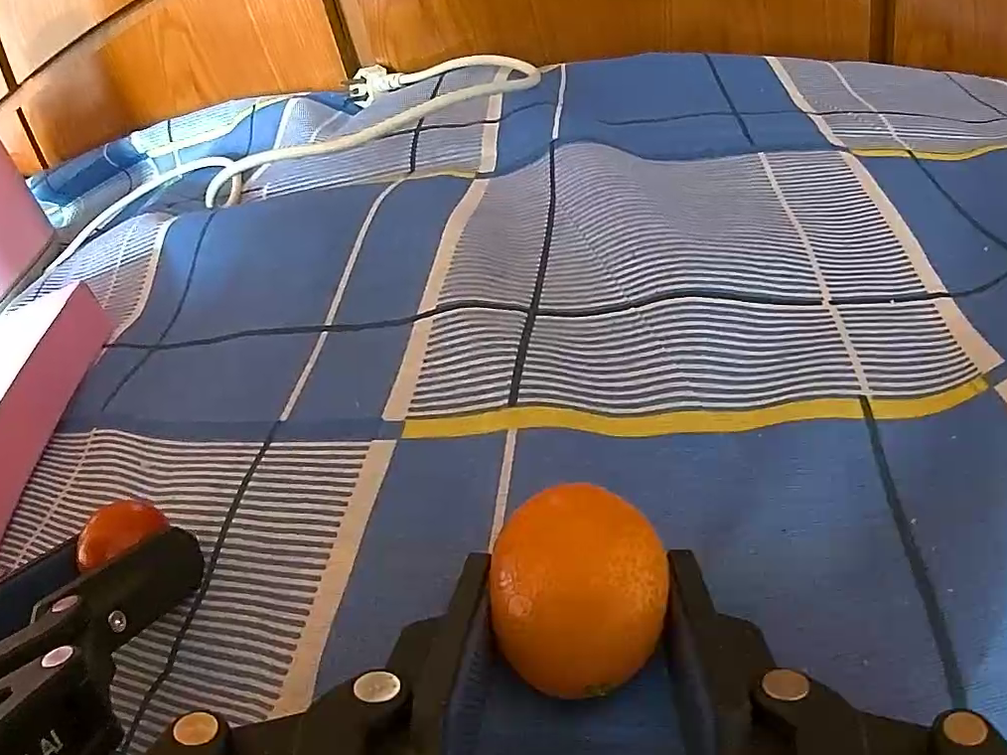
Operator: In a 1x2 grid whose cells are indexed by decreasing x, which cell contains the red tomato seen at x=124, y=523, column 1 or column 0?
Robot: Column 1.
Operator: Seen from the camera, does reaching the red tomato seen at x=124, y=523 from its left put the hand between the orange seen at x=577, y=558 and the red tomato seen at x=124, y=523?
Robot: No.
